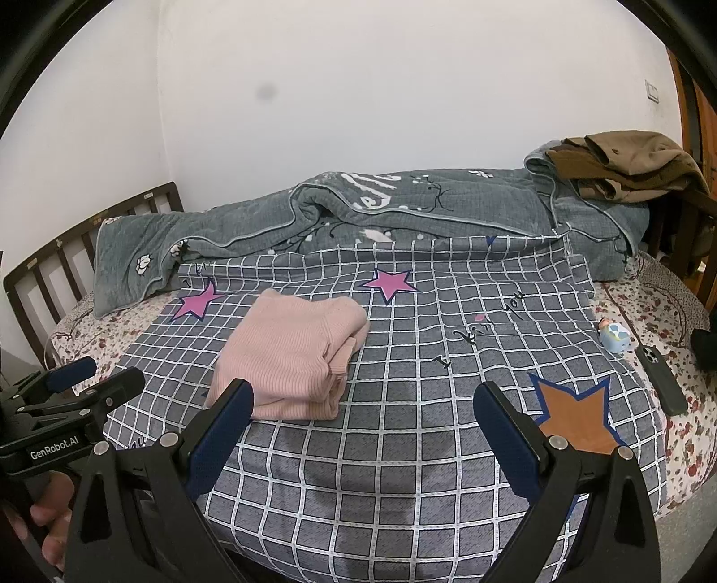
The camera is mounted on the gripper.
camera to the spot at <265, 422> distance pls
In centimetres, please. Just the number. 31.6
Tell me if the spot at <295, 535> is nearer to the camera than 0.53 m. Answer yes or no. Yes
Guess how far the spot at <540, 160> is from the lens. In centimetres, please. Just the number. 50.8
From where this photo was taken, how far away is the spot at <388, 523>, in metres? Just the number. 0.223
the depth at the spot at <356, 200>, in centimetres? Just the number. 67.8
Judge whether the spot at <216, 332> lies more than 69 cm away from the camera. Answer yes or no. No
